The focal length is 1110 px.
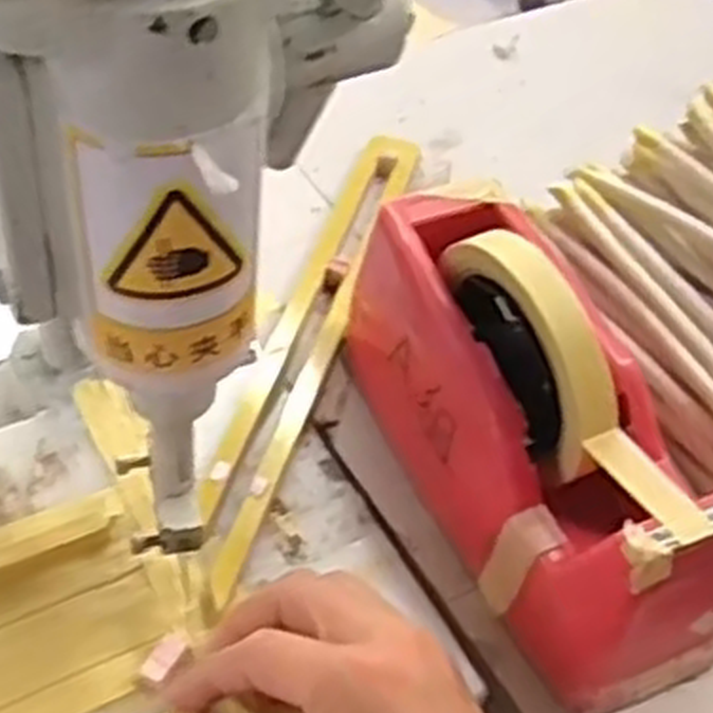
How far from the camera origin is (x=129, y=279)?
0.301m

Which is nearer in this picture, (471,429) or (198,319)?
(198,319)

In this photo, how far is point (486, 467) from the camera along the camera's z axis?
434 millimetres

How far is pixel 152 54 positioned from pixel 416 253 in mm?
225

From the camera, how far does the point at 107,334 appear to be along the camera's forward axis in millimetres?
321

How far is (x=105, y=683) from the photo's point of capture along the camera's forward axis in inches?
16.35

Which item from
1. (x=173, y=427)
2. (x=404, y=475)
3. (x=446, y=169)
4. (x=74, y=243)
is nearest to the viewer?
(x=74, y=243)

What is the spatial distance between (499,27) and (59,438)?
15.92 inches

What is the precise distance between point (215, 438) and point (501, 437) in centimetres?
13.2

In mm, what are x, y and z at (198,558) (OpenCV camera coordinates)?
(-65, 82, 450)

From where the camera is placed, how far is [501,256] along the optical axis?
1.362 ft

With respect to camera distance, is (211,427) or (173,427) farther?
(211,427)

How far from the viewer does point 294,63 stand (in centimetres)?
33.9

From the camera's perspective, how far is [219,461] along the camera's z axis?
1.560 feet

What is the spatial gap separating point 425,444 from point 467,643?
8.1 centimetres

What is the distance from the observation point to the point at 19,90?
26.2 cm

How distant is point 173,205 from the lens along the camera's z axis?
281 mm

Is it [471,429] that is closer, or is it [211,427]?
[471,429]

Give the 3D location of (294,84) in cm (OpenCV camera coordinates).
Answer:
(-1.9, -8.5, 34.3)

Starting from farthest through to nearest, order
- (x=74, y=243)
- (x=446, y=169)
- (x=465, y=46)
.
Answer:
1. (x=465, y=46)
2. (x=446, y=169)
3. (x=74, y=243)

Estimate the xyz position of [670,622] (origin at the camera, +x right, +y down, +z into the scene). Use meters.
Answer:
(0.110, 0.094, 0.405)

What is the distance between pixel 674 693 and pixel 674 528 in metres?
0.093

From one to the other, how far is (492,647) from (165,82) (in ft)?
0.903
